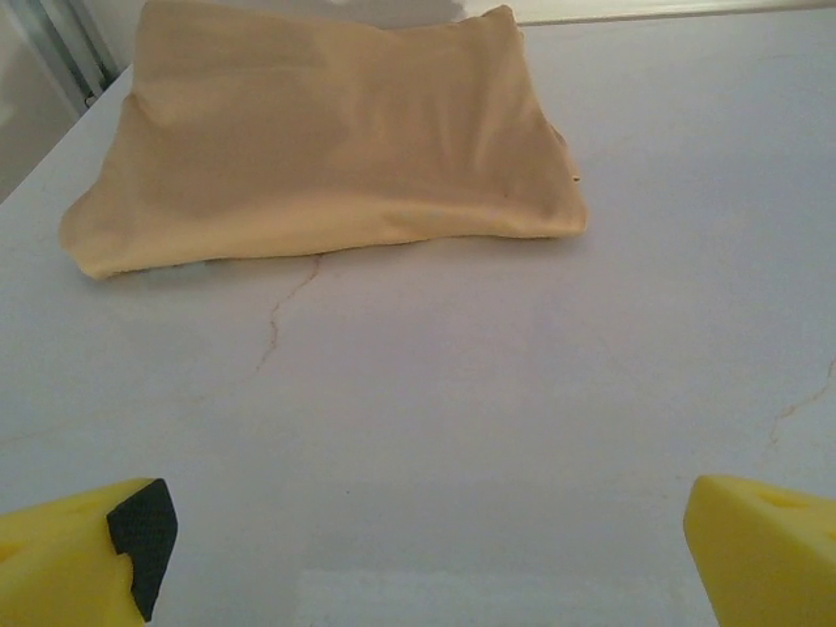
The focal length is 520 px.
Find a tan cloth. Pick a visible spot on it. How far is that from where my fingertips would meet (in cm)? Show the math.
Where the fingertips would meet: pixel (427, 503), depth ~ 9.4 cm
Tan cloth: pixel (277, 136), depth ~ 24.6 cm
Forward = object depth - fingertip depth = 24.6 - 9.4 = 15.2 cm
Right of the fingertips ~ -6.9 cm
Down from the fingertips ~ -12.0 cm
Distance = sqrt(forward**2 + right**2 + down**2) = sqrt(15.2**2 + (-6.9)**2 + (-12.0)**2) = 20.6 cm
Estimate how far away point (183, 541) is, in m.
0.159
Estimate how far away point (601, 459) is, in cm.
16.6
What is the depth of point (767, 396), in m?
0.175
